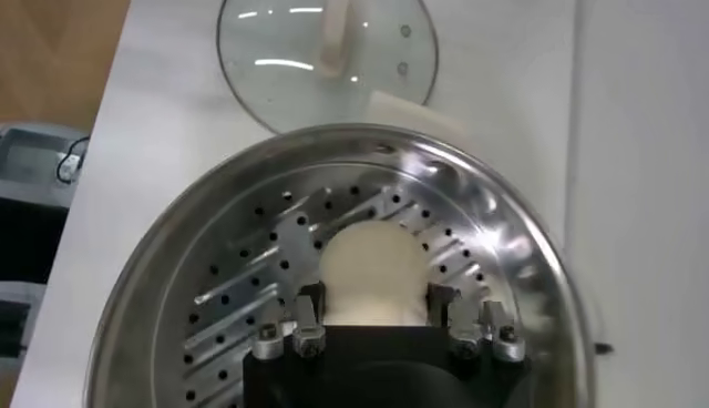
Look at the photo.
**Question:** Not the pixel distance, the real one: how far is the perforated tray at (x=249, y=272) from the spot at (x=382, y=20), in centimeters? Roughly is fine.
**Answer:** 39 cm

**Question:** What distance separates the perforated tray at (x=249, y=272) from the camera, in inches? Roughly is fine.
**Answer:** 11 in

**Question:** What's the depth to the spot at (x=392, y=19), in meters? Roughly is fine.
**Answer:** 0.50 m

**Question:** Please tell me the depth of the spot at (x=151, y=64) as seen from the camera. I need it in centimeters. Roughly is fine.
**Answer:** 44 cm

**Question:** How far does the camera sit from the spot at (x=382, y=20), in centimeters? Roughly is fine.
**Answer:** 49 cm

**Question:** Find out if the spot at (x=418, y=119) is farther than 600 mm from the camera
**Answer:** no

